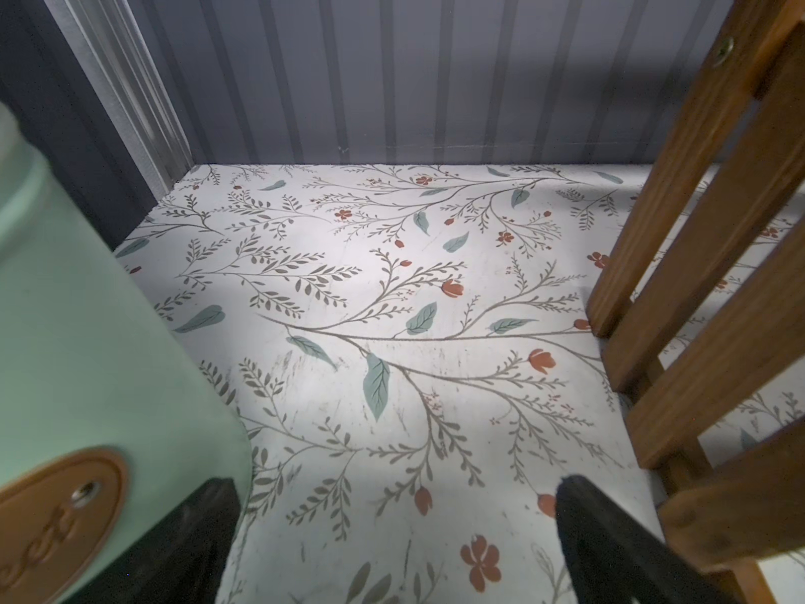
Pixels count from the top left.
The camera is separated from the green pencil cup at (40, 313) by 6.8 centimetres.
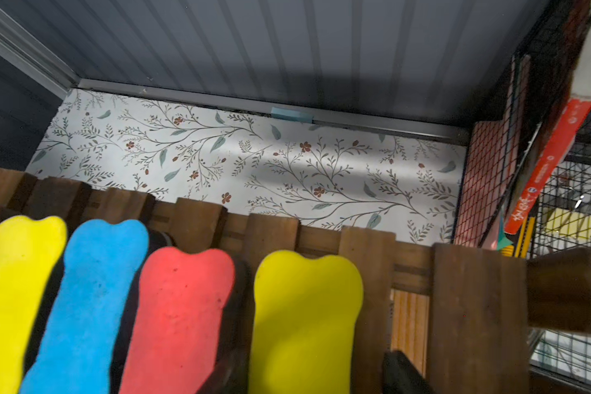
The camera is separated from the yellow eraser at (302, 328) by 9.0 centimetres.
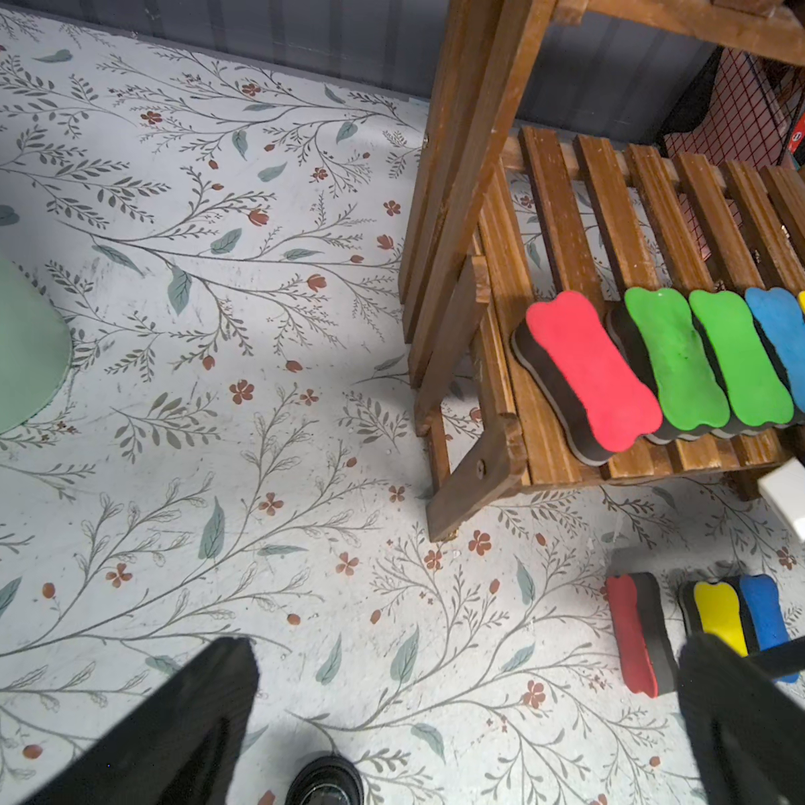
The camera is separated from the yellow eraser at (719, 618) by 32.9 centimetres.
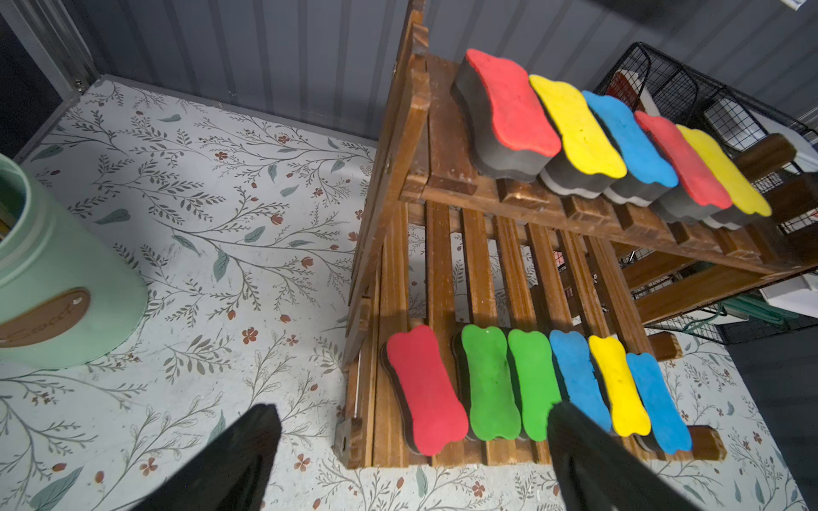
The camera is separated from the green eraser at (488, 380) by 19.7 centimetres.
